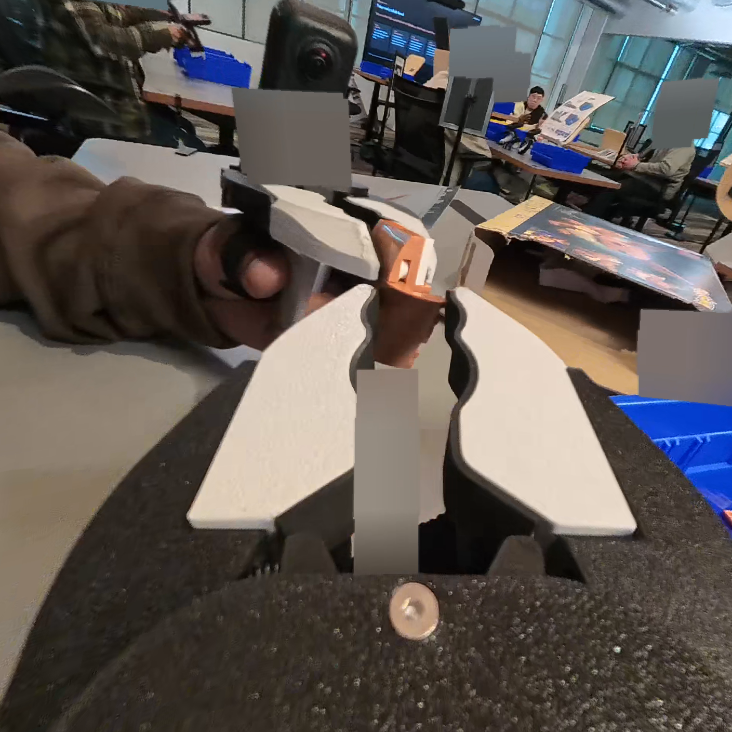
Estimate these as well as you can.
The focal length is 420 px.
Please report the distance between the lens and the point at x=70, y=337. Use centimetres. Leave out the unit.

29.7

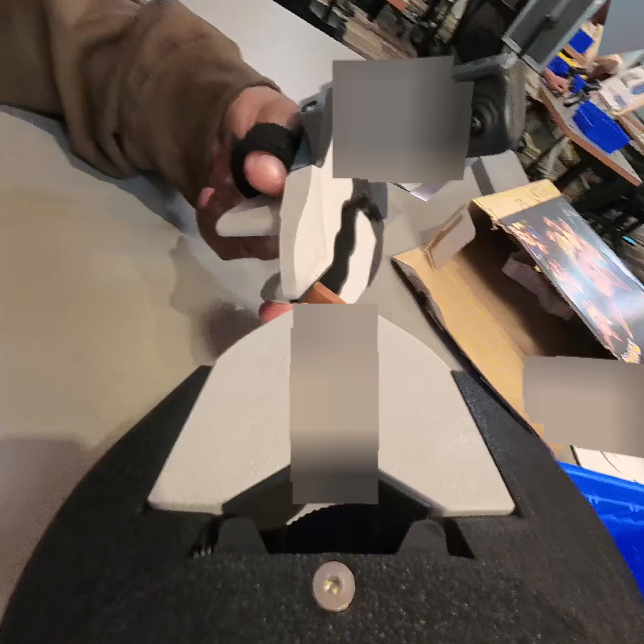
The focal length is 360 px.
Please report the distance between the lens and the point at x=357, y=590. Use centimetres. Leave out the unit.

4.9

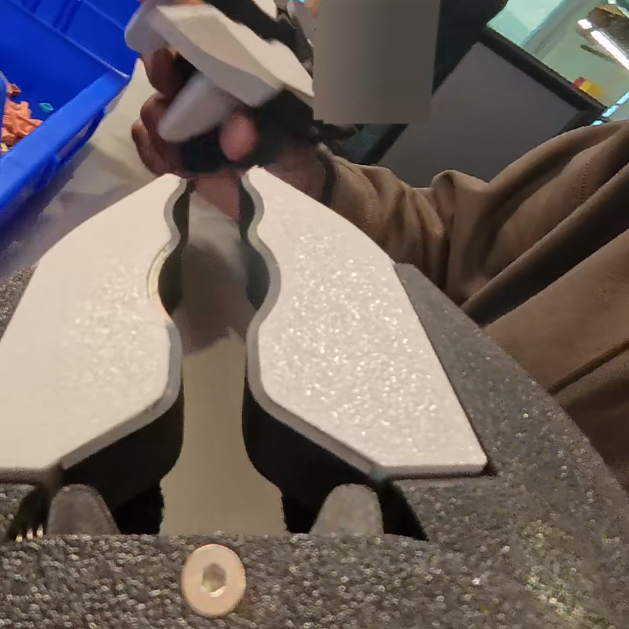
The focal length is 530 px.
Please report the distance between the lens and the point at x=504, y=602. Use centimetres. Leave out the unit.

5.8

